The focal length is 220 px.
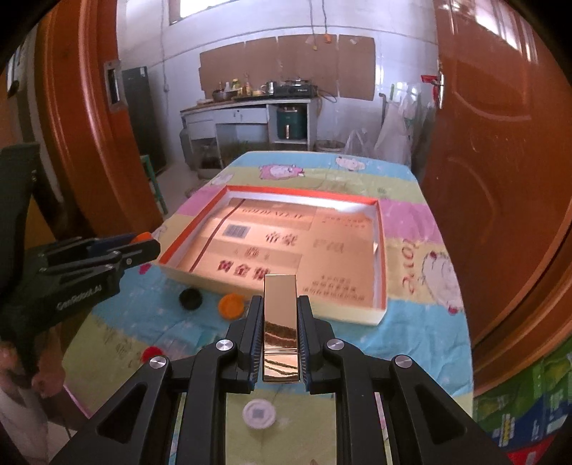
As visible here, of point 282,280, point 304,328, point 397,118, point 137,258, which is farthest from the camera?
point 397,118

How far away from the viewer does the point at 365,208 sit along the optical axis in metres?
0.375

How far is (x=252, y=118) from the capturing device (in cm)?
156.5

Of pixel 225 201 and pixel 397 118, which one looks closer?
pixel 225 201

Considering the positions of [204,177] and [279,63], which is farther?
[204,177]

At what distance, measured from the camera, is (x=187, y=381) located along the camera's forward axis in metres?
0.063

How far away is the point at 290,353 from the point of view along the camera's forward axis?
0.318ft

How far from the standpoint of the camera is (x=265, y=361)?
95 millimetres

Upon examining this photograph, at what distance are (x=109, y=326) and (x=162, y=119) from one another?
2976 millimetres

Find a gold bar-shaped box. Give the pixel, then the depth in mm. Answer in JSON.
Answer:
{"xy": [281, 322], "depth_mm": 107}

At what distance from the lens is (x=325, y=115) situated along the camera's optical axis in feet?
5.826

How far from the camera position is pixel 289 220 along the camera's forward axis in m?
0.375

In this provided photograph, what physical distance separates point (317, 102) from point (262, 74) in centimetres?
66.4

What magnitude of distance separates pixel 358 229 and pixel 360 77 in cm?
196.3

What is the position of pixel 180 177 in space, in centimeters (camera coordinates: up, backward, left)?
(77.9, -226.1, 117.2)

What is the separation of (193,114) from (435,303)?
7.066 ft

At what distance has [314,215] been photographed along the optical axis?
383mm

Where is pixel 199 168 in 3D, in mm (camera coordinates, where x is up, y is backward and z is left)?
(798, -2097, 865)
